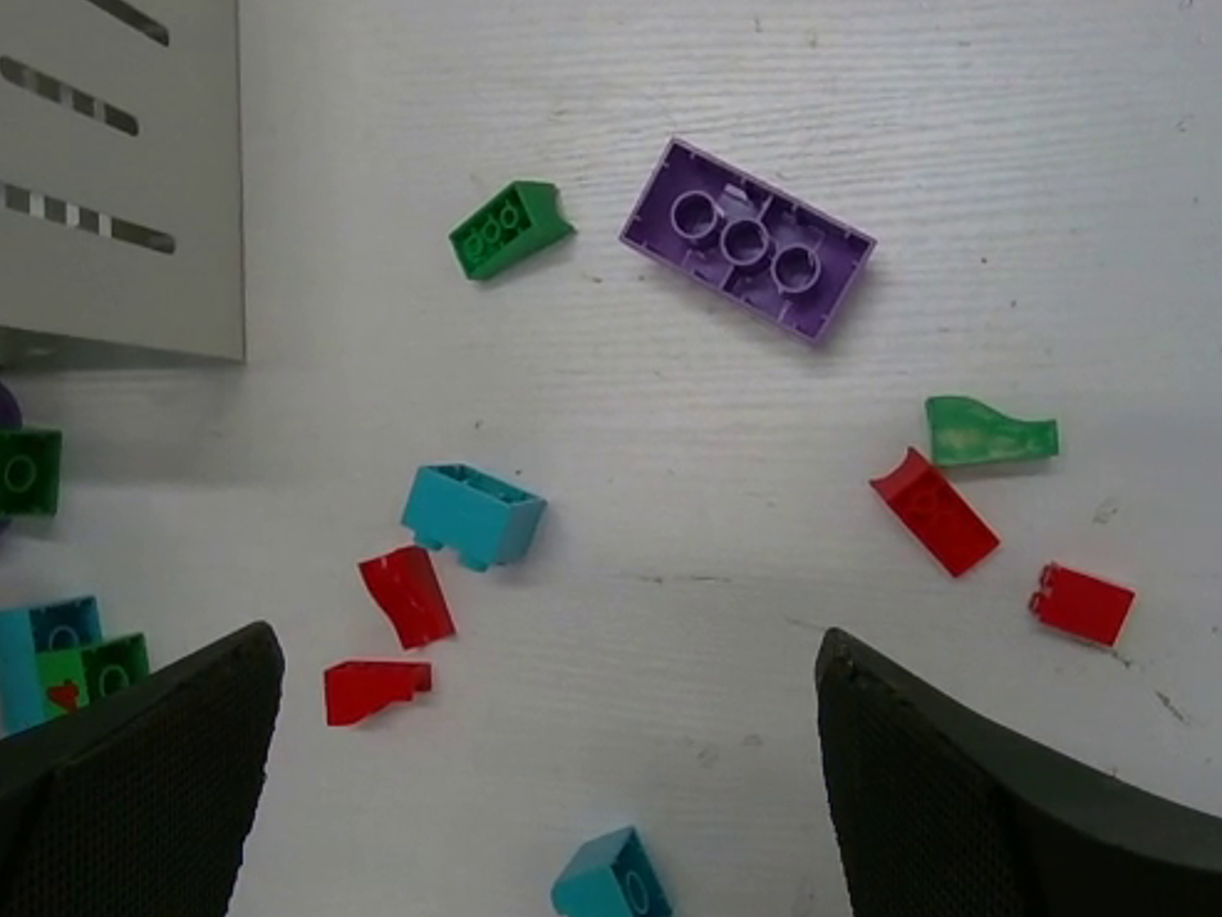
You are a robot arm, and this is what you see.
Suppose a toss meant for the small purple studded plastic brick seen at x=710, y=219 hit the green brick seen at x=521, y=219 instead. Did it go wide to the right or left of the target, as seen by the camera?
Left.

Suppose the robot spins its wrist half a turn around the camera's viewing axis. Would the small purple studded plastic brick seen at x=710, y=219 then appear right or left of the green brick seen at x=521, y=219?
Left.

